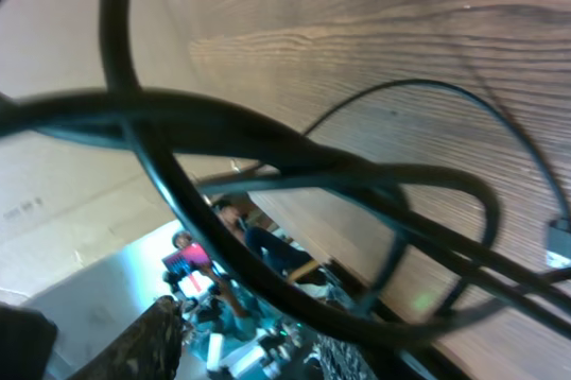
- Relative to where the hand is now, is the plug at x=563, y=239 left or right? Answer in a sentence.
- The plug at x=563, y=239 is positioned to the gripper's right.
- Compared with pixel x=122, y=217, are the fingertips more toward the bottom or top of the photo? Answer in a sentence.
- The fingertips are nearer the bottom of the photo than pixel x=122, y=217.
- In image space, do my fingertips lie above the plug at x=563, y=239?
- No.
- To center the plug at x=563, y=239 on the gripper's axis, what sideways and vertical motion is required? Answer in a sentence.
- The sideways and vertical offset from the gripper's axis to the plug at x=563, y=239 is 17.2 centimeters to the right and 3.4 centimeters down.
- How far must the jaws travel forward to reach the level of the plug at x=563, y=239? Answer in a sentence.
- The gripper's remaining advance to be level with the plug at x=563, y=239 is 9.1 centimeters.
